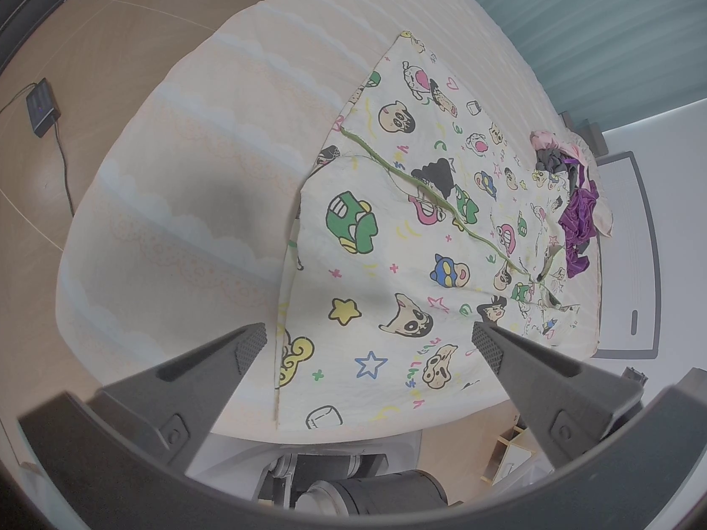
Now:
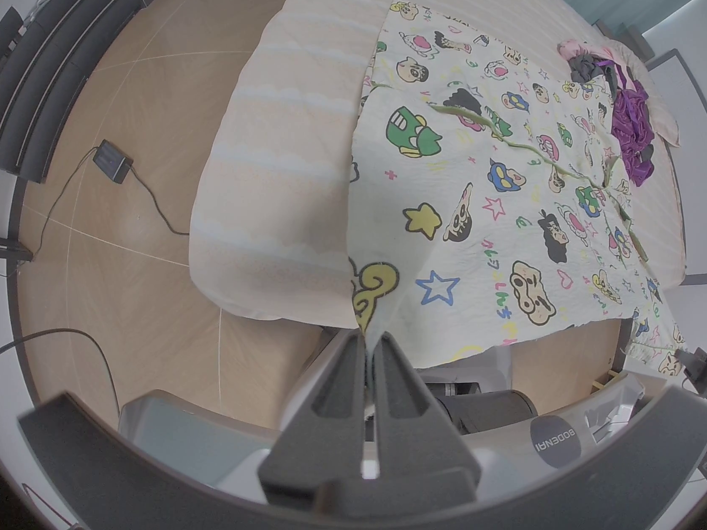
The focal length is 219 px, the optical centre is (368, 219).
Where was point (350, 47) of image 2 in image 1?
[325, 76]
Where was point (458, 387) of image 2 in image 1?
[363, 459]
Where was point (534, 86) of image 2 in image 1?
[505, 170]
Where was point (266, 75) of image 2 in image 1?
[203, 78]
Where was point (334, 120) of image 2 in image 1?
[269, 177]
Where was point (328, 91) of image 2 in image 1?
[275, 129]
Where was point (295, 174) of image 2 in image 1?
[192, 250]
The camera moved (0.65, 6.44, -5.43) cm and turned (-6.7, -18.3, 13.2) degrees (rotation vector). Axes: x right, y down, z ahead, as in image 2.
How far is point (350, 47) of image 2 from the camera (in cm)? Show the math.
In image 1: (325, 76)
Lens distortion: too large to triangulate
Estimated depth ≈ 23.1 cm
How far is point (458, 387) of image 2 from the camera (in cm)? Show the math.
In image 1: (363, 459)
Lens distortion: too large to triangulate
Estimated depth ≈ 37.9 cm
